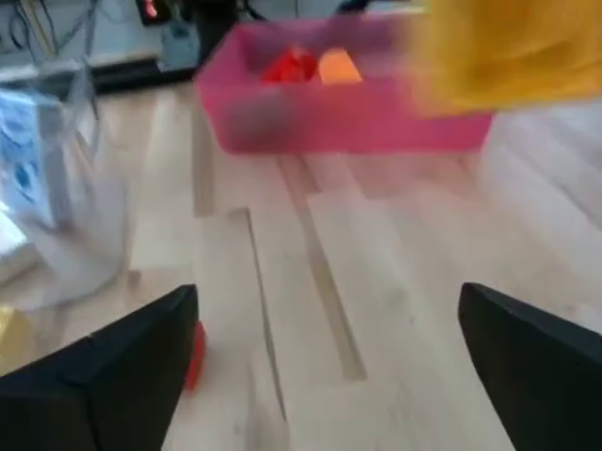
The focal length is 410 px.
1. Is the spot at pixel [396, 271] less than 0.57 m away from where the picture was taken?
yes
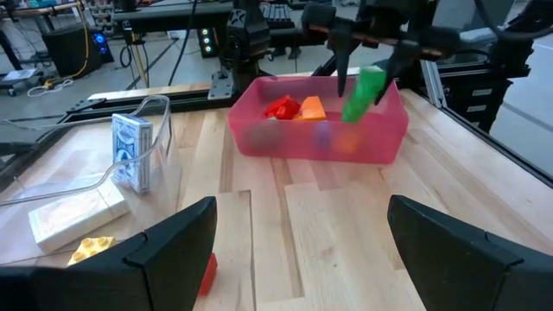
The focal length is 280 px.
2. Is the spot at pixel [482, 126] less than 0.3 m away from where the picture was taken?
no
